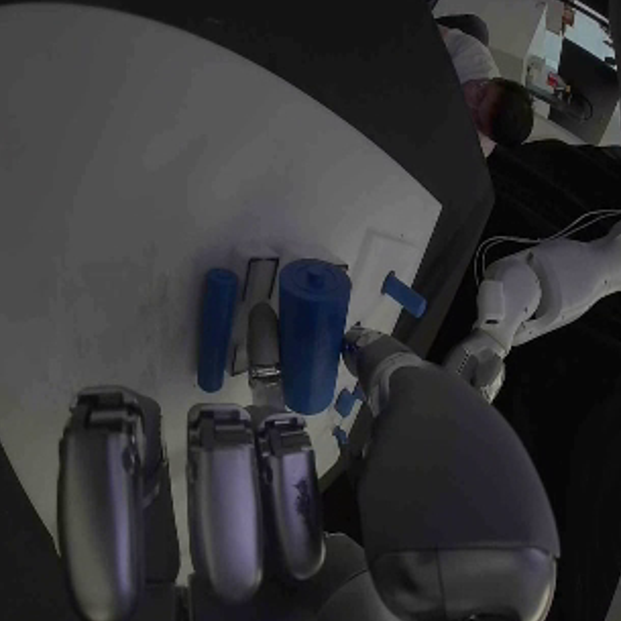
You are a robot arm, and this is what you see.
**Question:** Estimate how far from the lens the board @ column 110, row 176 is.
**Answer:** 0.077 m

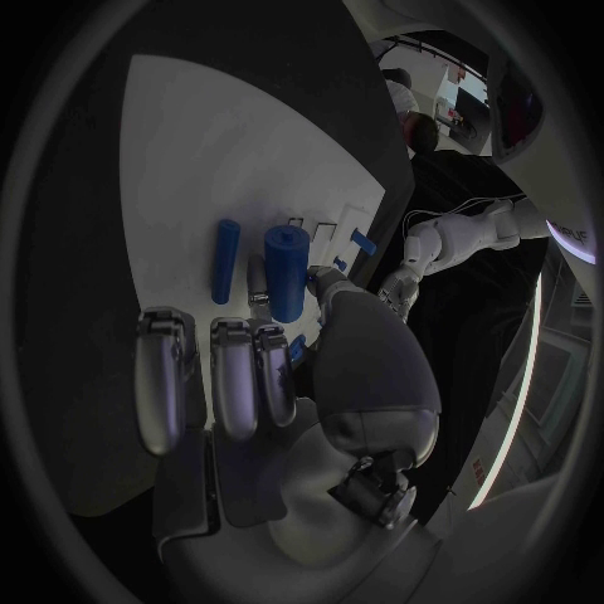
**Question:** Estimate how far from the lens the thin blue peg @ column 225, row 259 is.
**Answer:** 0.106 m

